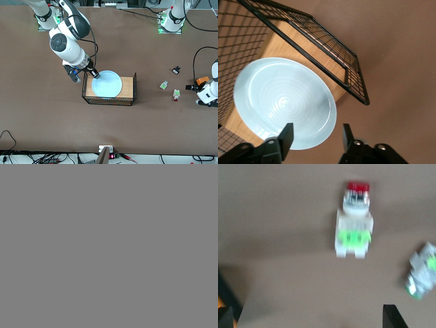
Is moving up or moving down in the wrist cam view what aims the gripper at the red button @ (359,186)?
Up.

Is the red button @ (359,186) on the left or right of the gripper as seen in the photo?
Right.

